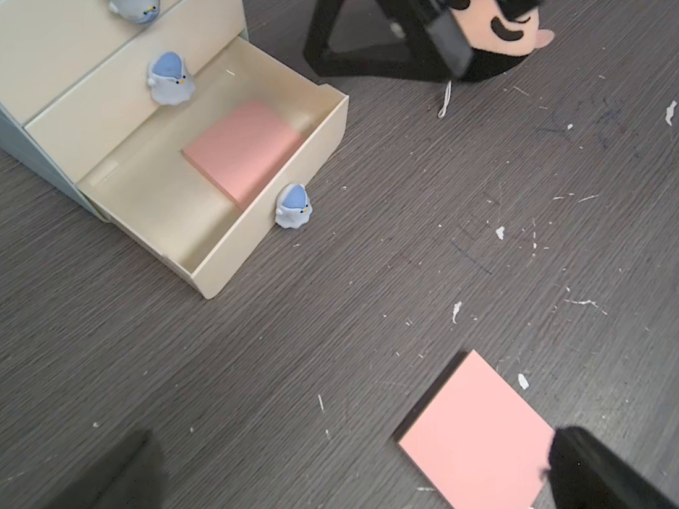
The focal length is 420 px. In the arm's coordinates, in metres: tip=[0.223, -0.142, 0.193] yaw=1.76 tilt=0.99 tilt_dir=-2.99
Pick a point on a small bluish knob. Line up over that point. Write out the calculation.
Small bluish knob: pixel (292, 206)
Spot straight below the gripper: (333, 467)
Error right in the picture ≈ -0.031 m
Error up in the picture ≈ 0.151 m
Picture right, in the arm's axes = (cos(yaw), sin(yaw)) = (cos(1.76), sin(1.76)) = (-0.188, 0.982)
Picture up, in the arm's axes = (-sin(yaw), cos(yaw)) = (-0.982, -0.188)
Move = error right * picture right + error up * picture up = -0.031 * (-0.188, 0.982) + 0.151 * (-0.982, -0.188) = (-0.142, -0.059) m
Goal = tip + move = (0.223, -0.142) + (-0.142, -0.059) = (0.081, -0.201) m
Distance to move = sqrt((-0.142)^2 + (-0.059)^2) = 0.154 m
Lined up already (within 0.02 m)? 0.154 >= 0.02, so no
